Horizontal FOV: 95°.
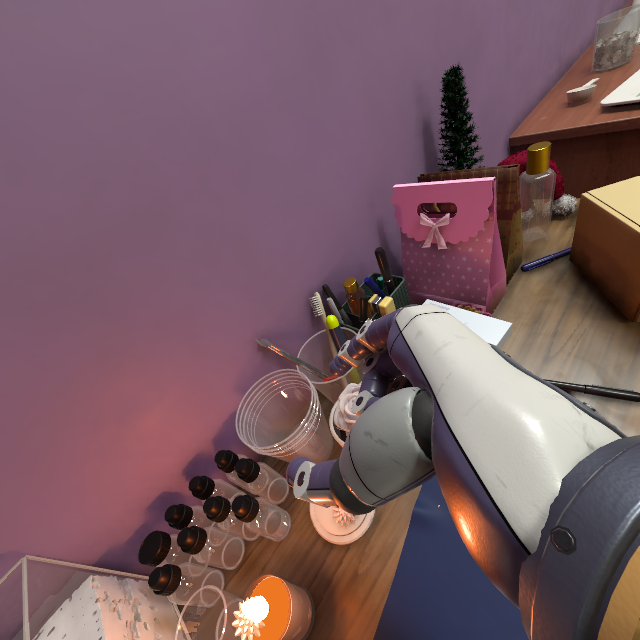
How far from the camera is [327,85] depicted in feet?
1.088

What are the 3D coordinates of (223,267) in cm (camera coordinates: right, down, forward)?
(-10.1, -5.5, 30.5)

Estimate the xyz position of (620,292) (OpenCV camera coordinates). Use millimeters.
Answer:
(358, -33, 346)

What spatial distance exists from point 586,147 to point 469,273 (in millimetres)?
532

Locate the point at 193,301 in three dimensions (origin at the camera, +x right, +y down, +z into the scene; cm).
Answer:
(-12.8, -1.9, 29.3)

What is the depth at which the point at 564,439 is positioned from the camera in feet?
0.203

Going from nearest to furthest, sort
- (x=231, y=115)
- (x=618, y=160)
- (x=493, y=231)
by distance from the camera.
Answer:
(x=231, y=115) → (x=493, y=231) → (x=618, y=160)

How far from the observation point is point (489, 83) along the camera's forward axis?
57.0 cm

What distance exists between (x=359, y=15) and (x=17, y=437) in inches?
21.20

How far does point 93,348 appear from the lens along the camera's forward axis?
0.247 meters

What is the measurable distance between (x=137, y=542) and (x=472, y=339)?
411 mm

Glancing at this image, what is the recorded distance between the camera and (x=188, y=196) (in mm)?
265

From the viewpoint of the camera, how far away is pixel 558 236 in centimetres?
47.8

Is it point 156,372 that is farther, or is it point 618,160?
point 618,160

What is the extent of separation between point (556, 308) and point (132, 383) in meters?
0.514

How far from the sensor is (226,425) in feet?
1.179

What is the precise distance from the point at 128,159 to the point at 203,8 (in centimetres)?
13.9

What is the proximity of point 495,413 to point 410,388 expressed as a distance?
3.2 centimetres

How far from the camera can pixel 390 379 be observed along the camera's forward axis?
0.177m

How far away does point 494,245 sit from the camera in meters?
0.365

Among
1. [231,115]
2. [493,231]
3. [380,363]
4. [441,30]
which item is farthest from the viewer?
[441,30]

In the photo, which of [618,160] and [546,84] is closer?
[618,160]

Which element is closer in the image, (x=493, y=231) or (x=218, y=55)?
(x=218, y=55)
